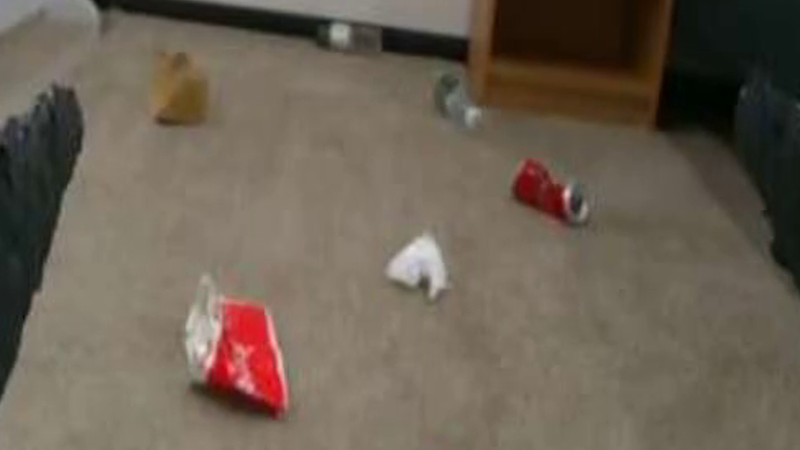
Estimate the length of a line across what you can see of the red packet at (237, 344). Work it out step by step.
Actual size ≈ 11.5 cm
Edges: (185, 323), (283, 362)
Size in the image = √((283 - 185)² + (362 - 323)²) = 105 px
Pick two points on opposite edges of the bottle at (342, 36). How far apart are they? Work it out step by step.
Actual size ≈ 16.6 cm
Edges: (317, 36), (381, 36)
Size in the image = 381 - 317 = 64 px
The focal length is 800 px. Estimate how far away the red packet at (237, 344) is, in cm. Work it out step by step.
Distance = focal length × actual size / size in the image = 800 × 11.5 / 105 = 87.6 cm
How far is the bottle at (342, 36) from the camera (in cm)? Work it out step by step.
Distance = focal length × actual size / size in the image = 800 × 16.6 / 64 = 207.5 cm
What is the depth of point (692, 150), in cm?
166.7
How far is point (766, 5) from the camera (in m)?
1.343
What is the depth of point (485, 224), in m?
1.272
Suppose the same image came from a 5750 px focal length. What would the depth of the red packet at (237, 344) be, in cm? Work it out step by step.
Distance = focal length × actual size / size in the image = 5750 × 11.5 / 105 = 629.8 cm
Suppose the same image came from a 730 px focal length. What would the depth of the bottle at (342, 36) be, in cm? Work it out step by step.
Distance = focal length × actual size / size in the image = 730 × 16.6 / 64 = 189.3 cm
